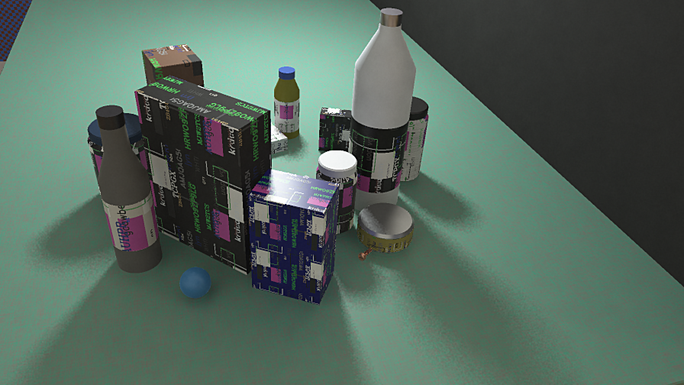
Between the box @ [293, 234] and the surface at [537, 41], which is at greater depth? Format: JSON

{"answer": "surface at [537, 41]"}

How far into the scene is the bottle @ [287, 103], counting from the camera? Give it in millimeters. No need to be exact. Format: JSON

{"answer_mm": 1020}

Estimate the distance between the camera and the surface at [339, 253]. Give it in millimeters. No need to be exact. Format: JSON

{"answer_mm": 810}

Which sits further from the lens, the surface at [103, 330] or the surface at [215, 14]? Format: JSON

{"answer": "surface at [215, 14]"}

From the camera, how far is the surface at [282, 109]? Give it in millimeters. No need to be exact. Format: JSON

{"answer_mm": 1028}

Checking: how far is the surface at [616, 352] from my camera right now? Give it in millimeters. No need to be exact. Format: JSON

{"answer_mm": 690}

